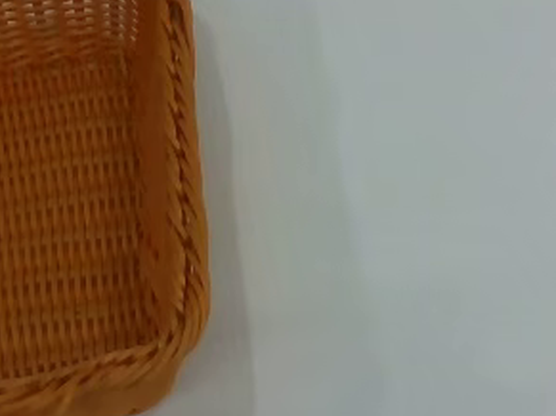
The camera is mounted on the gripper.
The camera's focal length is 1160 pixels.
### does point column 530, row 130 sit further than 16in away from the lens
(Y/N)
Y.

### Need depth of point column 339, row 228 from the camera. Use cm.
Approx. 57.0cm.

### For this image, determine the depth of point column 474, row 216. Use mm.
Approx. 566mm.

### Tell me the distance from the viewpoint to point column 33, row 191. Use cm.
Approx. 59.9cm.

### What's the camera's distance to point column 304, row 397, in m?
Approx. 0.518m.

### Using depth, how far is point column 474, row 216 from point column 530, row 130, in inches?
Approx. 2.3in.

